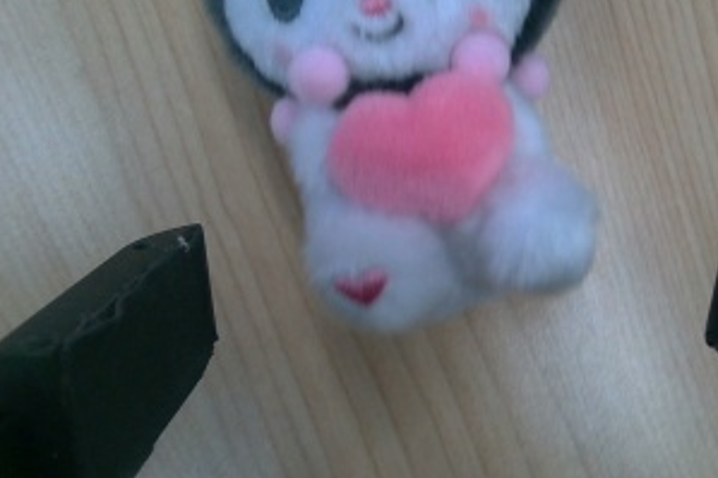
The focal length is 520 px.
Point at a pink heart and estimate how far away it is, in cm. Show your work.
Location: (416, 128)
Edge pixels: (336, 182), (513, 126)
Size in the image = √((513 - 336)² + (182 - 126)²) = 186 px
Physical size ≈ 3.0 cm
Distance = focal length × physical size / size in the image = 520 × 3.0 / 186 = 8.4 cm
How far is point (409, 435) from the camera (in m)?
0.131
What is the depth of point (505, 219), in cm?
8.2
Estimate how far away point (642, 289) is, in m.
0.136
